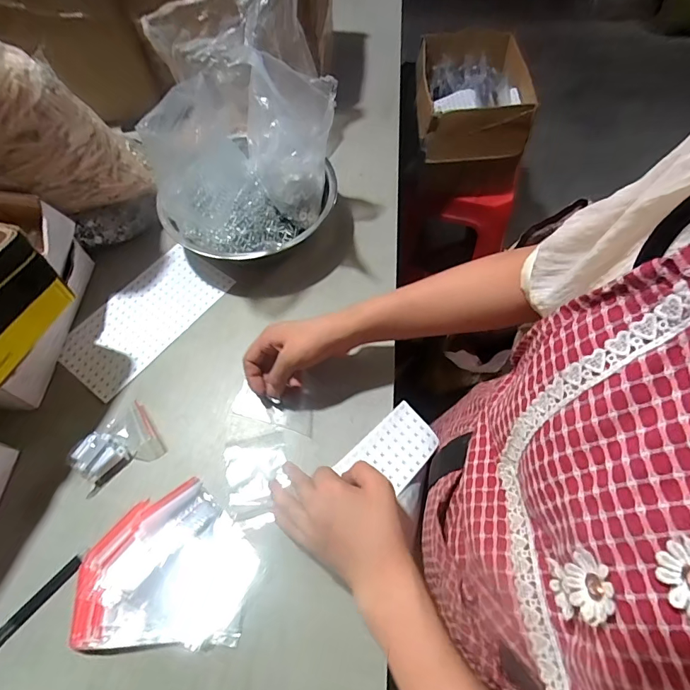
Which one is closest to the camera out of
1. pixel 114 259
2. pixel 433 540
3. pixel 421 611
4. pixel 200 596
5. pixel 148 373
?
pixel 421 611

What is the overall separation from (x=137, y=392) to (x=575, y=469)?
489 mm

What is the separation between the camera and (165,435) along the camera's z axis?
1.620 feet

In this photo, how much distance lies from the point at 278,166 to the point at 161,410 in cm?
33.1

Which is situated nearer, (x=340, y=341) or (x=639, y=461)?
(x=639, y=461)

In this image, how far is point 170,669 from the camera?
1.253ft

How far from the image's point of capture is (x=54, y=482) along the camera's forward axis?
0.481 m

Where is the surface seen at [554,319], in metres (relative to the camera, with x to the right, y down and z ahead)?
(0.123, -0.015, 0.245)

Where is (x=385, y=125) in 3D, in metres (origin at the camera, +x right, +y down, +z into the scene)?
(0.078, -0.420, 0.797)

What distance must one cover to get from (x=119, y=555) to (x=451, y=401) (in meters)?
1.034

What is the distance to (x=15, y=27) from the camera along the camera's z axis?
2.230ft

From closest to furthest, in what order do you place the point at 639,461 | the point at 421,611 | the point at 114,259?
the point at 639,461 → the point at 421,611 → the point at 114,259

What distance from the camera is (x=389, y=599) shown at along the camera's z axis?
1.060 feet

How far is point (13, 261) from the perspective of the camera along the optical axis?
402 mm

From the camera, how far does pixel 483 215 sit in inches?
43.58

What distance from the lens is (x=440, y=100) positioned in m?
1.064

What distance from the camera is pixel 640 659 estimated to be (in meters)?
0.167

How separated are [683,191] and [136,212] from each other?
68.0 cm

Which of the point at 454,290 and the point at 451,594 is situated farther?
the point at 454,290

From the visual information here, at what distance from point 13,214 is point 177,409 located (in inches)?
13.85

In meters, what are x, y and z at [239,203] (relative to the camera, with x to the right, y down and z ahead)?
(-0.144, -0.193, 0.569)

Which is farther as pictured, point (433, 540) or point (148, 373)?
point (148, 373)

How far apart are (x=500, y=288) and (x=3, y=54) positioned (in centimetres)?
56.3
